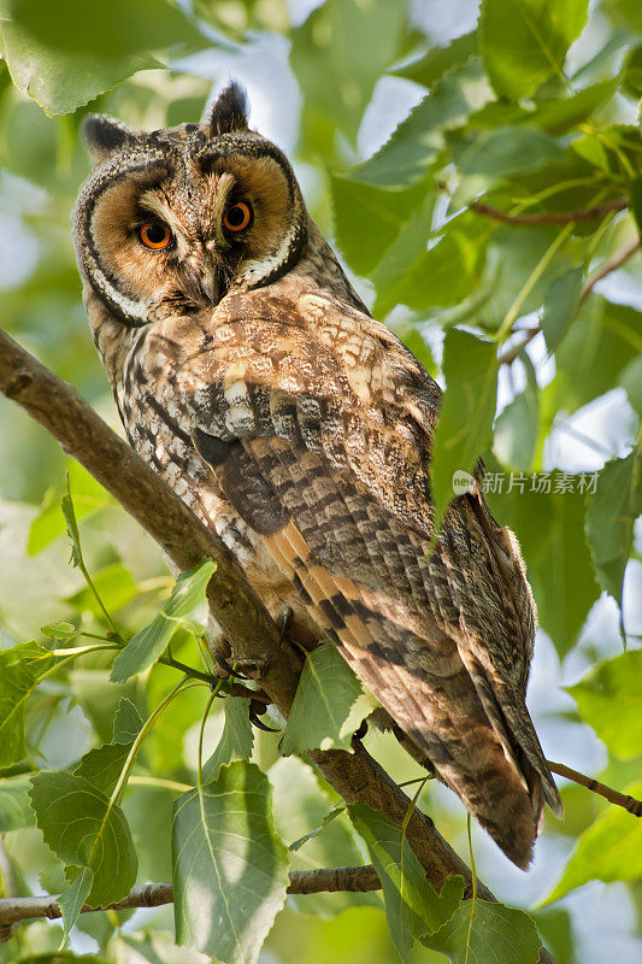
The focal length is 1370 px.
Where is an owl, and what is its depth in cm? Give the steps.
Pixel: (307, 445)
Opposite edges: (109, 119), (536, 830)
Apparent size = √((536 - 109)² + (830 - 119)²) = 829 px
Physical size ≈ 36.3 cm
Depth = focal length × physical size / apparent size = 1370 × 36.3 / 829 = 60.0 cm
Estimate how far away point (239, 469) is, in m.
0.59
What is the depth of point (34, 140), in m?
0.79
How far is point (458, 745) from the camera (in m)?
0.51
